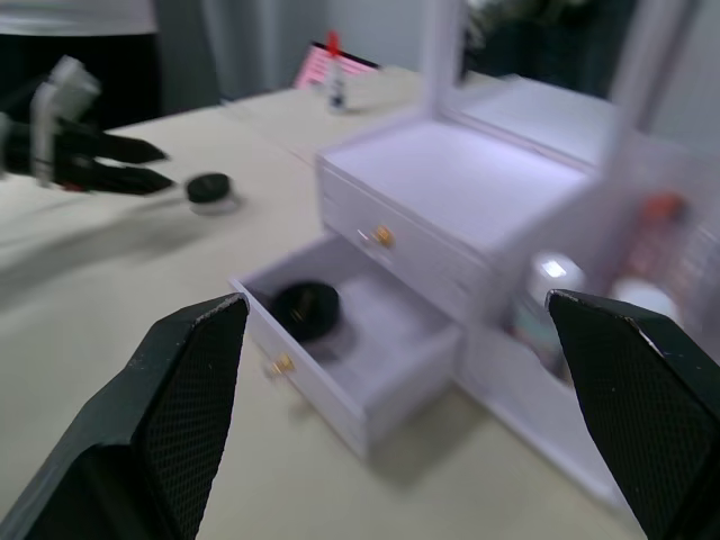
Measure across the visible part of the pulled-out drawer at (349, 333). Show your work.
True size: about 14.7 cm
Endpoints: (277, 263), (422, 404)
Size in the image = sqrt((422 - 277)^2 + (404 - 263)^2) = 202 px
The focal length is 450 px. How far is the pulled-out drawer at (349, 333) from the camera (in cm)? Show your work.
Depth = focal length * true size / size in the image = 450 * 14.7 / 202 = 32.7 cm
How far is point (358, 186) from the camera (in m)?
0.315
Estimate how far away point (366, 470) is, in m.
0.274
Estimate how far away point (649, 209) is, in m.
0.310
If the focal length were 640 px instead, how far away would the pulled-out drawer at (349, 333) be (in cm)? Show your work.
Depth = focal length * true size / size in the image = 640 * 14.7 / 202 = 46.6 cm
